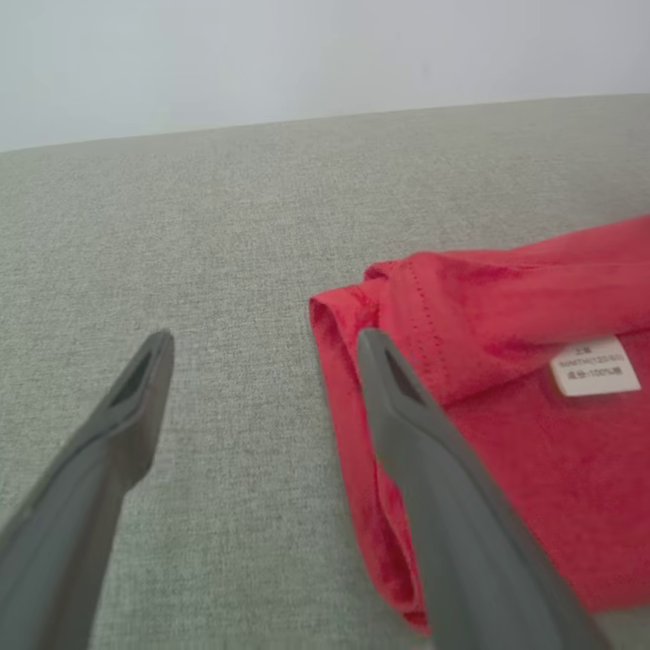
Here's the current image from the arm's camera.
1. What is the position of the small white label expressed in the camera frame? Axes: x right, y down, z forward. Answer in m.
(0.114, 0.013, 0.155)
